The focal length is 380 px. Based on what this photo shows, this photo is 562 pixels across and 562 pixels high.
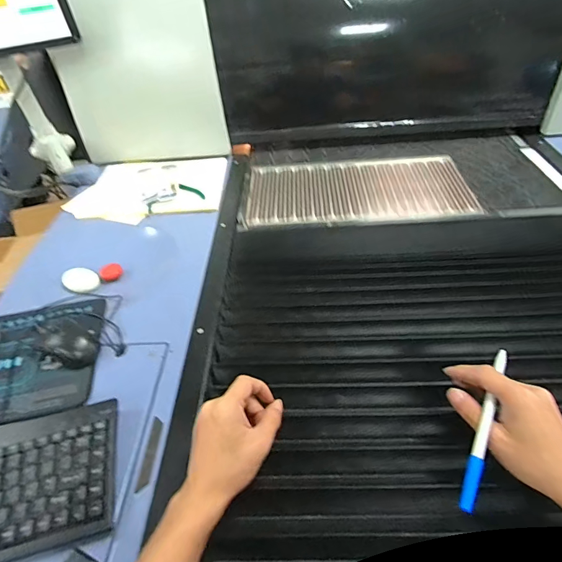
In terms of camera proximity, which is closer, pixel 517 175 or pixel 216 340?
pixel 216 340

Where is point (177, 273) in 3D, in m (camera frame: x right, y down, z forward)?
(-0.193, -0.014, 0.705)

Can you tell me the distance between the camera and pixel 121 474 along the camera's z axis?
42.7 centimetres

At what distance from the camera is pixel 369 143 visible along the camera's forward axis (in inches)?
39.14

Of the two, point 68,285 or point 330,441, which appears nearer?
point 330,441

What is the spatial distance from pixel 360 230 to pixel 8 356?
2.054ft

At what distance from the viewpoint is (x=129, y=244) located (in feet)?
2.554

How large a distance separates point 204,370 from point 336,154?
707mm

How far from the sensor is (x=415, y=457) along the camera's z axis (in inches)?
17.05

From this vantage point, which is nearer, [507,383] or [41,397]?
[507,383]

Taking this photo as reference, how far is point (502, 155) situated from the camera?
927 mm

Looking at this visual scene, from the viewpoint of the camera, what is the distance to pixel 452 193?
82.1 cm

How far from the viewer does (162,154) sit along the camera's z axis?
102.4cm

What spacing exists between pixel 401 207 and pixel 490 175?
0.848 ft

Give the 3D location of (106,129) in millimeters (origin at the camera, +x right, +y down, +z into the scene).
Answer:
(-455, -393, 987)

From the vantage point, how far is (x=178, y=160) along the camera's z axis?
100.8cm

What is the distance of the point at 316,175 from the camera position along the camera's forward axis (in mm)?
906

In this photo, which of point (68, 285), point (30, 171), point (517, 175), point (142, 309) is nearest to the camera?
point (142, 309)

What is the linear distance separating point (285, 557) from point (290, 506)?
0.150 ft

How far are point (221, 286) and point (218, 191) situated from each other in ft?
1.004

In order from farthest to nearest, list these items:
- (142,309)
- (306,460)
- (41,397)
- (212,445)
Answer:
(142,309)
(41,397)
(306,460)
(212,445)

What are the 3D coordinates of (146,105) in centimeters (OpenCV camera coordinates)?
(-34.5, -44.8, 97.0)

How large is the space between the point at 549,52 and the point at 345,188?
61.7cm
